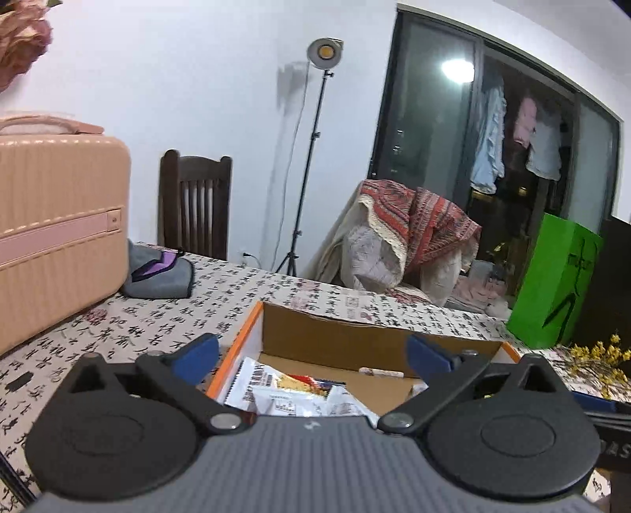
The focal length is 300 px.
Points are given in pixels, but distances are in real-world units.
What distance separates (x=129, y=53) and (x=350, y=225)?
3.109ft

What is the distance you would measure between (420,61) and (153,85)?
181.3 cm

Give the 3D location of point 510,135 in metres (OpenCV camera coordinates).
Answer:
(1.804, -1.164, 2.076)

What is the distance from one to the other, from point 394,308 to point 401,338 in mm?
235

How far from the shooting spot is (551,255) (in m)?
0.445

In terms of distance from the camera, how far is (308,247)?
1770mm

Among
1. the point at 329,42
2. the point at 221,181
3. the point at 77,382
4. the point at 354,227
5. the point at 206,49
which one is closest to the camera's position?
the point at 77,382

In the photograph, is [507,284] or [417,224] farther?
[507,284]

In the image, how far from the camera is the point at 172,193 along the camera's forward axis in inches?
27.44

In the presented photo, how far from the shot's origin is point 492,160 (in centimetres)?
209.1

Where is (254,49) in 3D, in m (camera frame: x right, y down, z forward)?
(-0.247, -0.904, 0.996)

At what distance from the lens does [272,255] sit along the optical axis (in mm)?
1809

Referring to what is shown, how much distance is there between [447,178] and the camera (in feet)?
5.942

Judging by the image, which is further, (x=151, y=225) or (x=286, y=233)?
(x=286, y=233)

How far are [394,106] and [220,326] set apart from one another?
6.034 ft

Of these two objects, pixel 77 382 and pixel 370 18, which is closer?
pixel 77 382

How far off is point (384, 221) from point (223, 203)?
60.0 cm

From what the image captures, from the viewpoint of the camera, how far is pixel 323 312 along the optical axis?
0.490m

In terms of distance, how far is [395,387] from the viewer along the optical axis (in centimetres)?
32.4

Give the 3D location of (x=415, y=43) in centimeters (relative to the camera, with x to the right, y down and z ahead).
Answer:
(71.4, -152.8, 154.8)

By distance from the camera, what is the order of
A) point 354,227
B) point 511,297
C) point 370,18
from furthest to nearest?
point 511,297 → point 370,18 → point 354,227

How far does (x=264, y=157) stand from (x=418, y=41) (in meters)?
1.394

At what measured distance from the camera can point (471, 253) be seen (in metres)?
1.165
